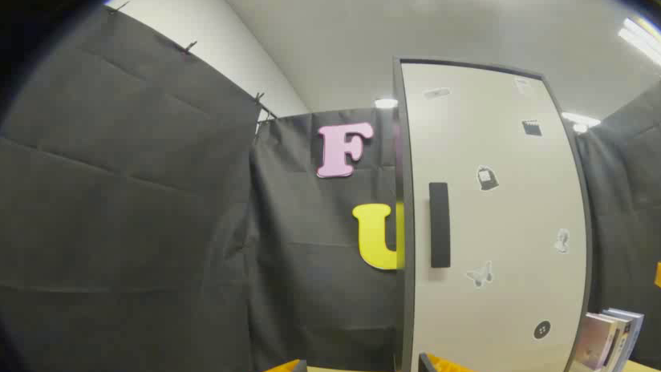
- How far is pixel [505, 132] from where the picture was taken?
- 17.7 in
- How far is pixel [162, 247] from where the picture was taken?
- 28.6 in
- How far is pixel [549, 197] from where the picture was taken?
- 15.3 in
